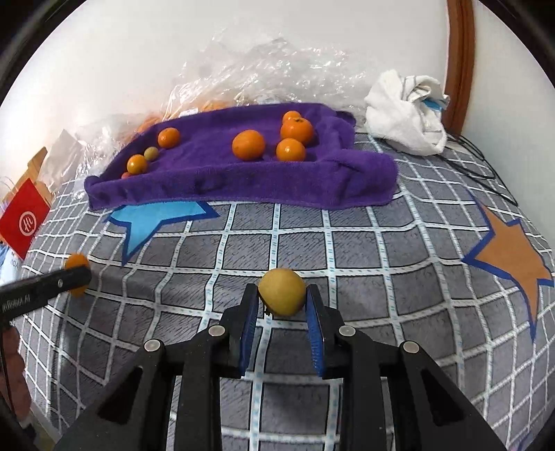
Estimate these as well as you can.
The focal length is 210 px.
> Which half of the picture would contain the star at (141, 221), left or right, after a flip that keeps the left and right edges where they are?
Left
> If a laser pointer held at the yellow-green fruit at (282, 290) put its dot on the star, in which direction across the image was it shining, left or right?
Left
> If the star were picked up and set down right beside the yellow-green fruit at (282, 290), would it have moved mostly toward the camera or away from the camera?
Toward the camera
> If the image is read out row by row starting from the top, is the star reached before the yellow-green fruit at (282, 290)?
Yes
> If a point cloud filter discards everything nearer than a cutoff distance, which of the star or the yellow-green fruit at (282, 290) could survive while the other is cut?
The star
